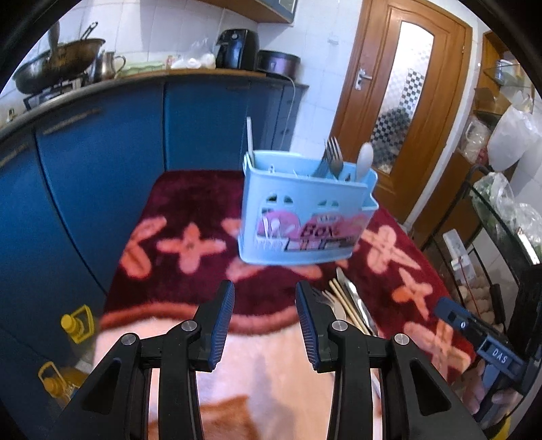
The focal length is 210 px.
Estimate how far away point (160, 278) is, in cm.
24.1
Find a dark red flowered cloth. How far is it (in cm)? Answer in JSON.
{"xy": [181, 249], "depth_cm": 28.9}
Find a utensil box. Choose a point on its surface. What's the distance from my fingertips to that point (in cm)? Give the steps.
Where the fingertips would meet: at (266, 286), depth ≈ 13.1 cm
Utensil box: at (298, 217), depth ≈ 24.9 cm
Ahead = object depth - fingertip depth = 24.9 - 13.1 = 11.8 cm
Right of the fingertips ≈ 3.8 cm
Down from the fingertips ≈ -5.1 cm
Distance = √(ahead² + right² + down²) = √(11.8² + 3.8² + (-5.1)²) = 13.4 cm
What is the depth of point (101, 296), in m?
0.52
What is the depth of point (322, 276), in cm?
29.0
